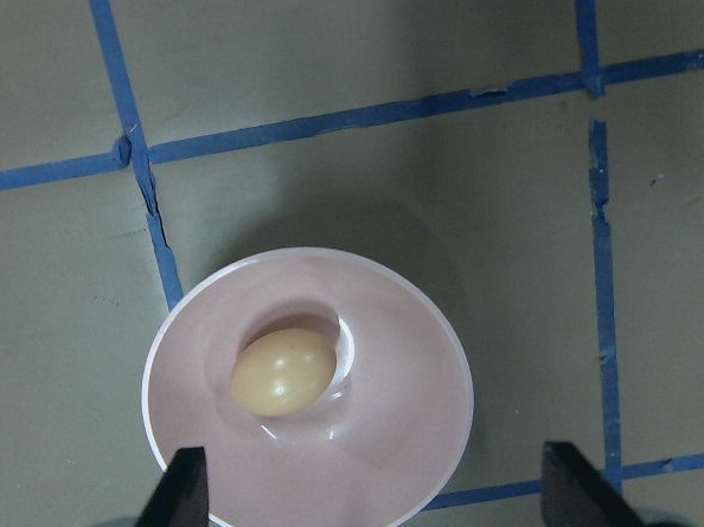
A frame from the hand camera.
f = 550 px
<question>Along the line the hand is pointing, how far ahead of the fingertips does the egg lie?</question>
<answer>116 mm</answer>
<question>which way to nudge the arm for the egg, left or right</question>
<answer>left</answer>
